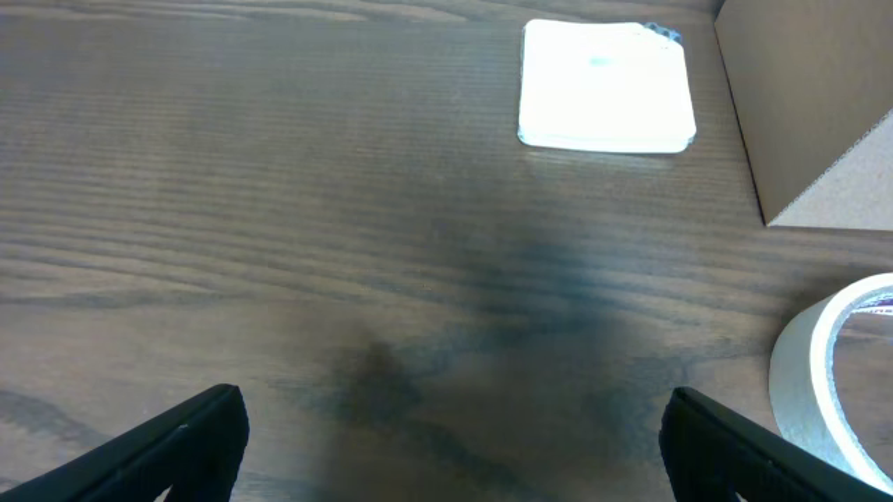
Operator: Which thirds line would the box seen at x=807, y=48 have to cross the centre of the frame to reach: right or left?
Robot: left
Operator: Should a planner that only sees the left half of the picture be able to grasp the pale tape roll seen at x=807, y=410?
Robot: no
